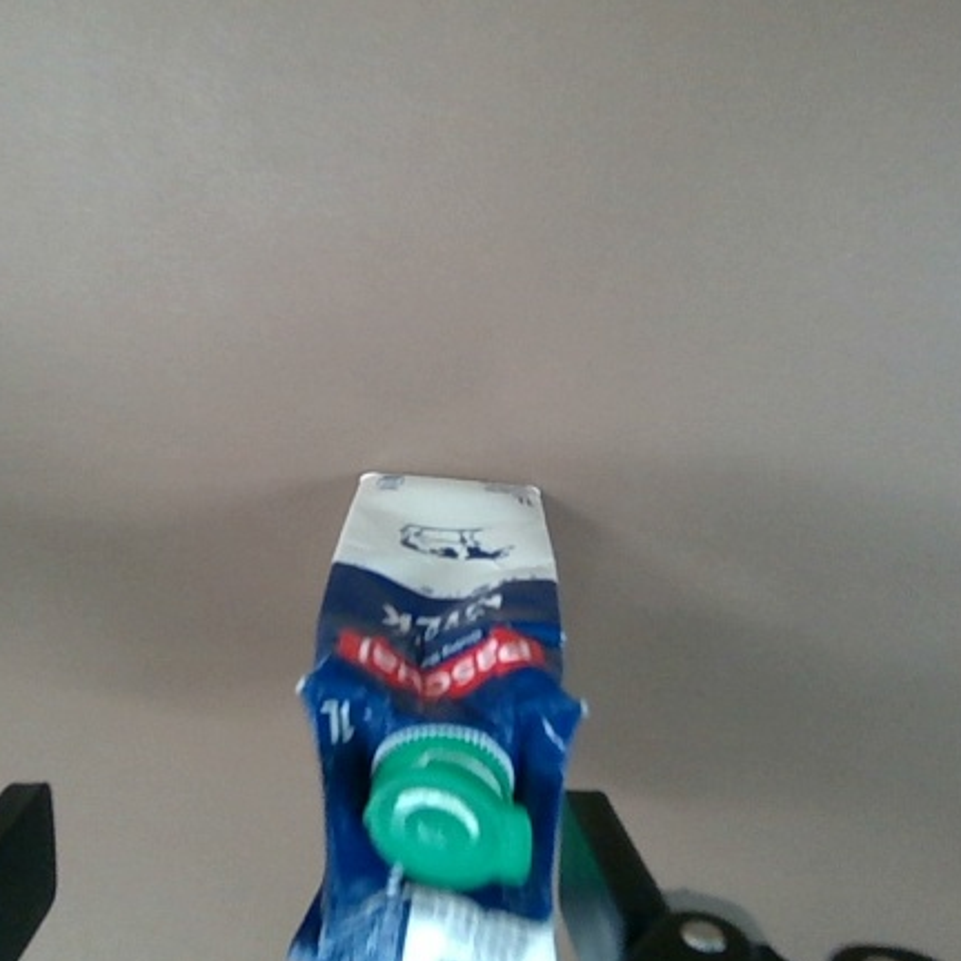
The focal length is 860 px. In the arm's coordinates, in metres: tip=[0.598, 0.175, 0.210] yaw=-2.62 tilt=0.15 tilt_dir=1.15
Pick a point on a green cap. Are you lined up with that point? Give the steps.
Green cap: pixel (443, 817)
Going straight down, the gripper lands at: (327, 774)
Offset right in the image ≈ 0.024 m
Offset up in the image ≈ -0.001 m
Image right, in the arm's axes = (cos(yaw), sin(yaw)) = (cos(-2.62), sin(-2.62)) = (-0.867, -0.498)
Image up, in the arm's axes = (-sin(yaw), cos(yaw)) = (0.498, -0.867)
Move = offset right · image right + offset up · image up = 0.024 · (-0.867, -0.498) + (-0.001) · (0.498, -0.867) = (-0.021, -0.011) m
New position = tip + move = (0.598, 0.175) + (-0.021, -0.011) = (0.577, 0.164) m
Length of the move = √((-0.021)² + (-0.011)²) = 0.024 m
Lined up (within 0.02 m)? 0.024 ≥ 0.02, so no
